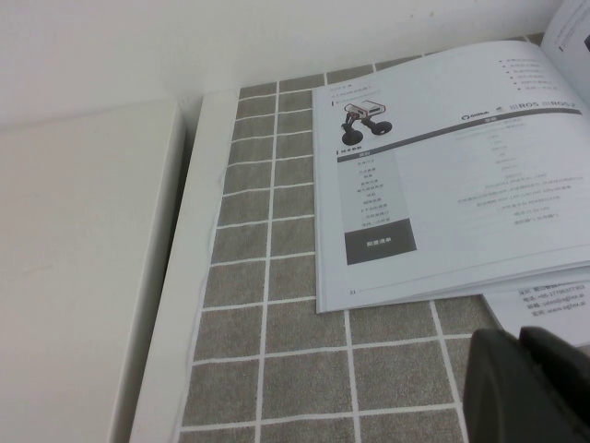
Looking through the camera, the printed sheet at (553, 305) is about 0.30 metres away.
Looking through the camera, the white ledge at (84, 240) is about 0.44 metres away.
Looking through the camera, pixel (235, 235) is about 0.41 metres away.
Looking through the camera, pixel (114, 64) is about 0.56 metres away.
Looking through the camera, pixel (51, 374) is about 0.34 metres away.
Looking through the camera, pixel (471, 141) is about 0.42 metres away.
